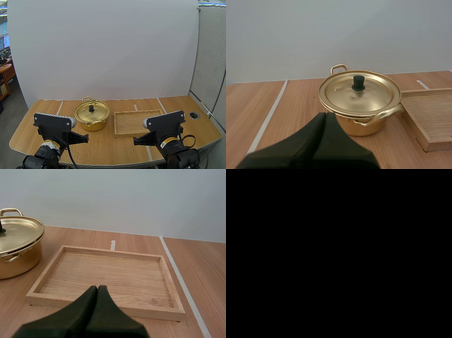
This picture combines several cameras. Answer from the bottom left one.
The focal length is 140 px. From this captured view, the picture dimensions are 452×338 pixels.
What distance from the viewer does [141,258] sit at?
350 millimetres

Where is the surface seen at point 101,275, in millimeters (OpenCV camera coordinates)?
(-26, 45, 297)

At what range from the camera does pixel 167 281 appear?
0.944 ft

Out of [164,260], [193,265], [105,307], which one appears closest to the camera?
[105,307]

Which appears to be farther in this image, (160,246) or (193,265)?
(160,246)

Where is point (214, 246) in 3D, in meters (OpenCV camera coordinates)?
(0.342, -0.028, 0.462)

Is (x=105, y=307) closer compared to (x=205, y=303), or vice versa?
(x=105, y=307)

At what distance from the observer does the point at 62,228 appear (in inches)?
19.03

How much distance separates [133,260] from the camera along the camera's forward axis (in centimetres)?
34.6

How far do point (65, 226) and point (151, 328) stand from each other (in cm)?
41.4

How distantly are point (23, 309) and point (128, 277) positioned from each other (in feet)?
0.66

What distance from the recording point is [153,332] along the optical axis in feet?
0.70

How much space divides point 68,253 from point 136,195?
0.26 meters

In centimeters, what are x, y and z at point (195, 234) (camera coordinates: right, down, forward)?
(28.4, -7.0, 47.6)

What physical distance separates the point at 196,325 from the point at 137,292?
0.11 meters

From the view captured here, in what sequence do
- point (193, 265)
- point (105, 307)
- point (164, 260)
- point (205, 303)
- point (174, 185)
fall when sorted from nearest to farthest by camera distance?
1. point (105, 307)
2. point (205, 303)
3. point (164, 260)
4. point (193, 265)
5. point (174, 185)

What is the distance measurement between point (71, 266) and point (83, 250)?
0.06 meters

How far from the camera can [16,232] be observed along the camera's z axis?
285 millimetres

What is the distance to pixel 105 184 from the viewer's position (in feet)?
1.30

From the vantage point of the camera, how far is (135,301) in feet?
0.82

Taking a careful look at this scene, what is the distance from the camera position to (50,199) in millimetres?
433

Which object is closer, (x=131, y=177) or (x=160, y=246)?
(x=131, y=177)

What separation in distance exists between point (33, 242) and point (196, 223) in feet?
1.56
